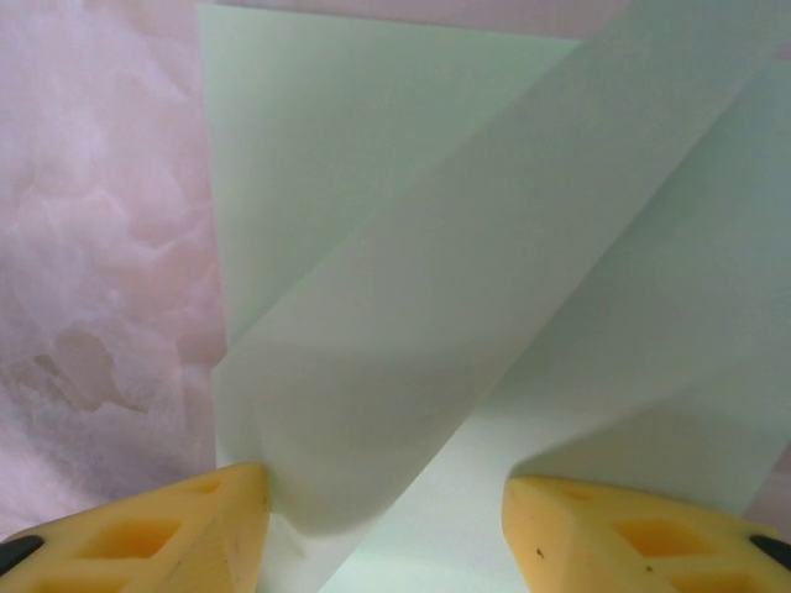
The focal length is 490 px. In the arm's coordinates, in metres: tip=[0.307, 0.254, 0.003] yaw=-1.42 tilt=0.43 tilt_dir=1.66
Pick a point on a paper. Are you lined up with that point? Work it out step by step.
Paper: pixel (359, 373)
Where the gripper would land: (399, 485)
Error right in the picture ≈ -0.005 m
Error up in the picture ≈ 0.028 m
Picture right, in the arm's axes = (cos(yaw), sin(yaw)) = (cos(-1.42), sin(-1.42)) = (0.150, -0.989)
Picture up, in the arm's axes = (-sin(yaw), cos(yaw)) = (0.989, 0.150)
Move = error right · picture right + error up · picture up = -0.005 · (0.150, -0.989) + 0.028 · (0.989, 0.150) = (0.027, 0.009) m
New position = tip + move = (0.307, 0.254) + (0.027, 0.009) = (0.334, 0.263) m
Length of the move = √(0.027² + 0.009²) = 0.028 m
Lined up (within 0.02 m)? 0.028 ≥ 0.02, so no
